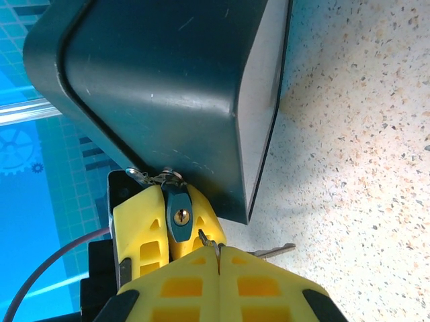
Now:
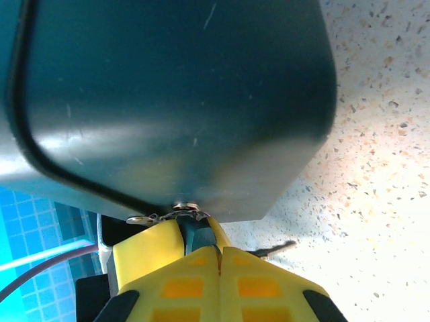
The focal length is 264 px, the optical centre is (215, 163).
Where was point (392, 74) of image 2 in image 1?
[349, 44]
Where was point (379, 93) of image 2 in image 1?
[344, 61]
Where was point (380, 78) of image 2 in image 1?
[343, 50]
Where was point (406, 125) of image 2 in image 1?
[364, 77]
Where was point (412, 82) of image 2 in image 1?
[361, 46]
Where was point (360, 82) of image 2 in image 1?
[331, 57]
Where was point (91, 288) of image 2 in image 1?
moved
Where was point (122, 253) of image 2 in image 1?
moved
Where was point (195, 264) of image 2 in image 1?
on the gripper
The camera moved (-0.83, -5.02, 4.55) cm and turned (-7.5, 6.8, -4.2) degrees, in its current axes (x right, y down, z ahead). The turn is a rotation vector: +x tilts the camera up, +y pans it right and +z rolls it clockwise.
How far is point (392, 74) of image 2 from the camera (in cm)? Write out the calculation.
Same point in image 1: (349, 44)
Lens distortion: small
Without the rotation = (349, 44) rotated by (7.5, -6.8, 4.2) degrees = (329, 17)
Shift in x = 329 − 392 = -63 px
Pixels from centre = 329 − 215 = 114 px
Depth = (focal length × move right − pixels from centre × move ahead) ÷ shift = (264 × (-0.83) − 114 × 4.55) ÷ (-63) = (-219.12 − 518.7) ÷ (-63) = -737.82 ÷ (-63) = 11.7 cm
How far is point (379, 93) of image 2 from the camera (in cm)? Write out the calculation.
Same point in image 1: (344, 61)
Lens distortion: small
Without the rotation = (344, 61) rotated by (7.5, -6.8, 4.2) degrees = (322, 35)
Shift in y = 35 − 93 = -58 px
Pixels from centre = 35 − 163 = -128 px
Depth = (focal length × move down − pixels from centre × move ahead) ÷ shift = (264 × (-5.02) − (-128) × 4.55) ÷ (-58) = (-1325.28 − (-582.4)) ÷ (-58) = -742.88 ÷ (-58) = 12.8 cm
